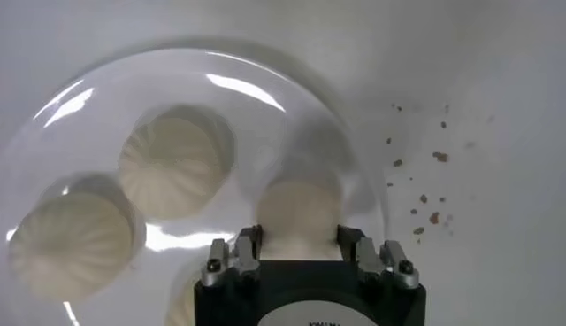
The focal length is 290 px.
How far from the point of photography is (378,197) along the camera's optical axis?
25.3 centimetres

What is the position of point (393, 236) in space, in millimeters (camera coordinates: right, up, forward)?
(96, -65, 260)

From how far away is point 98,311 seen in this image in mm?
239

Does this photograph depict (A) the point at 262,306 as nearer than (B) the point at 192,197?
Yes

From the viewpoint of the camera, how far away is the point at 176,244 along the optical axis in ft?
0.814

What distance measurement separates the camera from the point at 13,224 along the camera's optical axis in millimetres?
226

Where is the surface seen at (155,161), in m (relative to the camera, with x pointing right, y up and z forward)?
(-0.101, 0.002, 0.222)

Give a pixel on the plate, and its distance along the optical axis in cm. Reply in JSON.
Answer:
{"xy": [106, 97], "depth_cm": 23.1}

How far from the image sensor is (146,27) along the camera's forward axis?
0.256 meters

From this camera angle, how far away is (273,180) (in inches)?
9.97

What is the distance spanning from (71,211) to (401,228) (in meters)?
0.271

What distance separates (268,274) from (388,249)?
0.075 m

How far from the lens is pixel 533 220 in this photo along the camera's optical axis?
26.9cm

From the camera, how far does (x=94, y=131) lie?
235 millimetres

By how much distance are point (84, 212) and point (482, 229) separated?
0.340 m

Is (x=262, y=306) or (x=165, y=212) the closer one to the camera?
(x=262, y=306)

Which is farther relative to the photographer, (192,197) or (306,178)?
(306,178)
